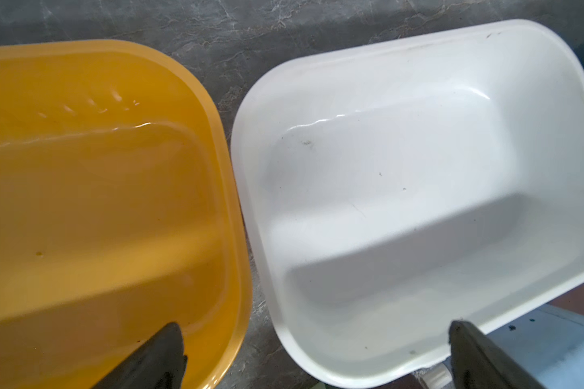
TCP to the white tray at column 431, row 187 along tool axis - 13.6 cm
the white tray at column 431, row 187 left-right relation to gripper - right
